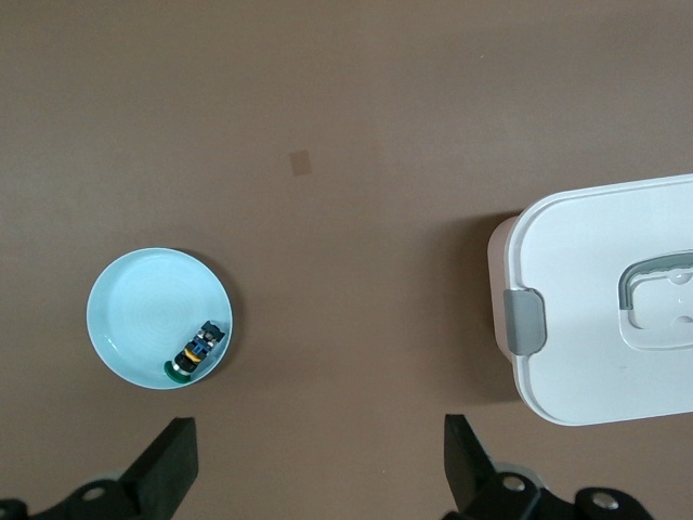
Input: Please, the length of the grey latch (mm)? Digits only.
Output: 62
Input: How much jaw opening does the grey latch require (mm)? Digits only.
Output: 36
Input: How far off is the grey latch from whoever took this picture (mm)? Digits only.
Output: 401
